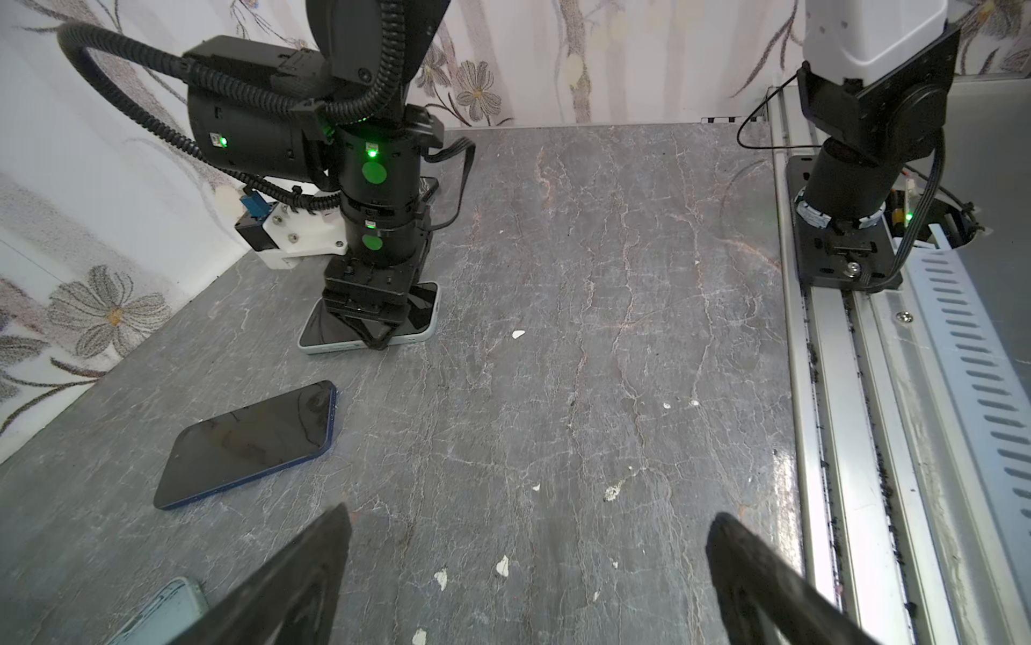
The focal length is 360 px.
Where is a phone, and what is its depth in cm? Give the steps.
Pixel: (277, 433)
Edge pixels: (162, 473), (333, 414)
Span in the image = √((333 - 162)² + (473 - 414)²) = 181 px
Real span ≈ 15.0 cm
Depth = focal length · real span / span in the image = 360 · 15.0 / 181 = 29.8 cm
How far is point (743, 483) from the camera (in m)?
0.236
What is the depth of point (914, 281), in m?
0.305
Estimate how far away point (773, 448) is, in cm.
24.6
